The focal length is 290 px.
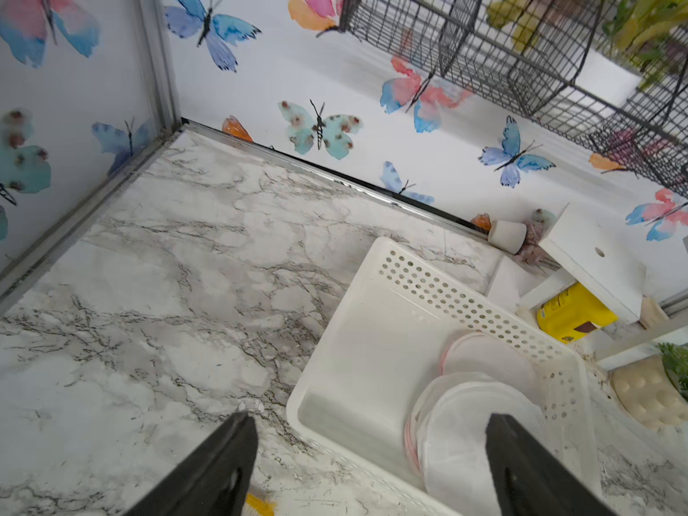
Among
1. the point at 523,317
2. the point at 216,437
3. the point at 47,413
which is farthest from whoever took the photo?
the point at 523,317

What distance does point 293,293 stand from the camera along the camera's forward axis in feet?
1.36

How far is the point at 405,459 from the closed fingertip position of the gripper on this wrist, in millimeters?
293

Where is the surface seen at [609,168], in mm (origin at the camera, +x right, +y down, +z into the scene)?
(490, -154, 490)

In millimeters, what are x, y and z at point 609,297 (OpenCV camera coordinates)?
(350, 49, 348)

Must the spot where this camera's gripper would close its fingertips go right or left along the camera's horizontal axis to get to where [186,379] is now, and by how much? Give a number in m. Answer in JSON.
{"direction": "left", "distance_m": 0.177}

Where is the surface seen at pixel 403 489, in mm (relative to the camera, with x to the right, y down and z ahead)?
(52, 185, 240)

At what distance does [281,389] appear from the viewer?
341mm

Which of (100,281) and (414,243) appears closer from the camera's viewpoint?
(100,281)

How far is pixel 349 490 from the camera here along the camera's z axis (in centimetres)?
30.3

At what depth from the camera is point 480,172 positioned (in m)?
0.55

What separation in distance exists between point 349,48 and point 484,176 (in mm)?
328

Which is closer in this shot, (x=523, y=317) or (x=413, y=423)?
(x=413, y=423)

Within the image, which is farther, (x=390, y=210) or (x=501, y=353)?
(x=390, y=210)

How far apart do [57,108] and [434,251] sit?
57.2 cm

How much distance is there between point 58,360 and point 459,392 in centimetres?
41.9

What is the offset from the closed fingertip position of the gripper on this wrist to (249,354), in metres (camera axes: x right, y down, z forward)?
(-0.120, 0.056, 0.262)

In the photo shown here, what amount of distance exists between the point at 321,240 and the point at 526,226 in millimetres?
435

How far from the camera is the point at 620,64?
264 mm

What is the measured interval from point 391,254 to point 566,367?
29.6cm

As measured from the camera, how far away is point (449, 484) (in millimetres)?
311

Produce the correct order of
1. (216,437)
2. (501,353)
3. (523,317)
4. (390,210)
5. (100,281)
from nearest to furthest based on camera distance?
(216,437), (100,281), (501,353), (523,317), (390,210)

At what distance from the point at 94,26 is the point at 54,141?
14.9 cm

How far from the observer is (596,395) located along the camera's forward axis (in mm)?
437

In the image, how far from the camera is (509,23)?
372 mm

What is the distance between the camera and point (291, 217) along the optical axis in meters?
0.49

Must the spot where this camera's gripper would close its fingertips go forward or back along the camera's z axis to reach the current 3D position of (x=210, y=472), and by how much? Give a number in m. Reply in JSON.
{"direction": "back", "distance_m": 0.024}
